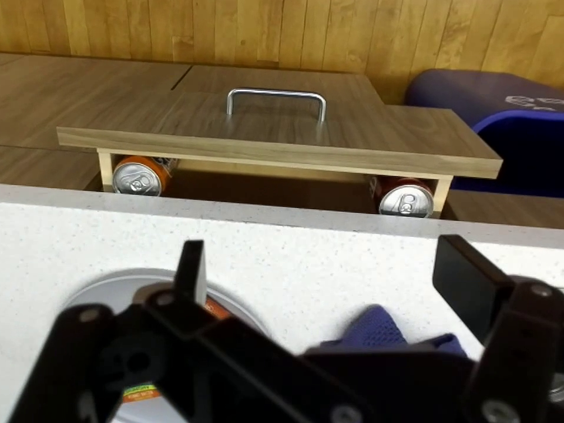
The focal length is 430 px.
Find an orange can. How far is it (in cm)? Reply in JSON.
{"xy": [143, 172], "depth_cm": 44.9}
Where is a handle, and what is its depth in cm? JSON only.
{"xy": [302, 94], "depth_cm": 46.0}
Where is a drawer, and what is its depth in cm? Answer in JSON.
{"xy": [4, 165], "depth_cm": 56.1}
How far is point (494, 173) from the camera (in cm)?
40.7
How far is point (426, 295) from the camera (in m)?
0.428
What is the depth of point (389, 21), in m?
1.065
